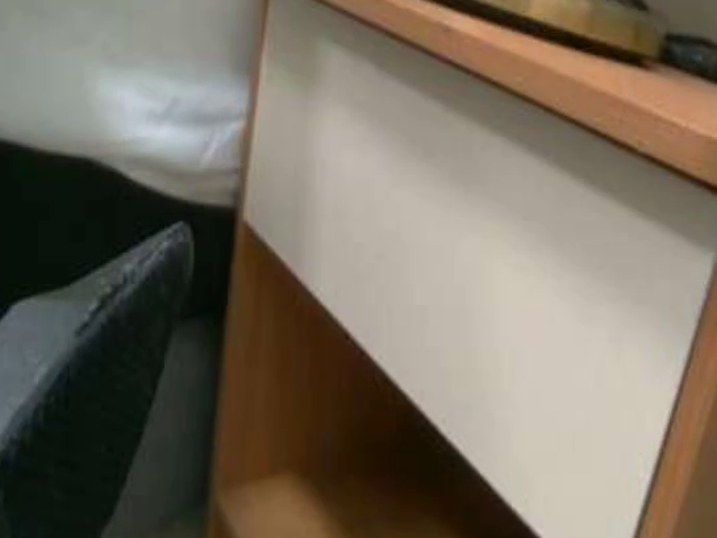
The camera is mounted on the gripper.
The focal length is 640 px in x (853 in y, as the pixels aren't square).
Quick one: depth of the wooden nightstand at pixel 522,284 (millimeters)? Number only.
311

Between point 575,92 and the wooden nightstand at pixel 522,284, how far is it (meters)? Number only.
0.079

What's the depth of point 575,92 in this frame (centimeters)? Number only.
26.3

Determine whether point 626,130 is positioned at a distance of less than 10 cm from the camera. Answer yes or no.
no

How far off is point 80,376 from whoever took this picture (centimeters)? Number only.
8.7

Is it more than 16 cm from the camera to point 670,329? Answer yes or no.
yes

